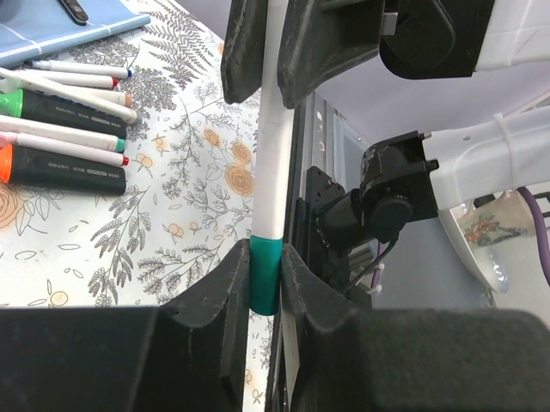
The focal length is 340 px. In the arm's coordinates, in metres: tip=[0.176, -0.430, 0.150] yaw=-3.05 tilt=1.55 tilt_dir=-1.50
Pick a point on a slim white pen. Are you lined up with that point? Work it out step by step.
Slim white pen: pixel (15, 79)
Spot straight below the gripper: (143, 326)
Gap right in the picture: about -0.136 m
Gap up in the picture: about 0.135 m
Picture right, in the arm's axes = (cos(yaw), sin(yaw)) = (cos(-3.05), sin(-3.05)) = (-0.996, -0.091)
Picture up, in the arm's axes = (-sin(yaw), cos(yaw)) = (0.091, -0.996)
Move = gap right * picture right + gap up * picture up = -0.136 * (-0.996, -0.091) + 0.135 * (0.091, -0.996) = (0.148, -0.122) m
New position = tip + move = (0.176, -0.430) + (0.148, -0.122) = (0.324, -0.552) m
Length of the move = sqrt(0.148^2 + (-0.122)^2) = 0.192 m
Lined up (within 0.02 m)? 0.192 >= 0.02, so no
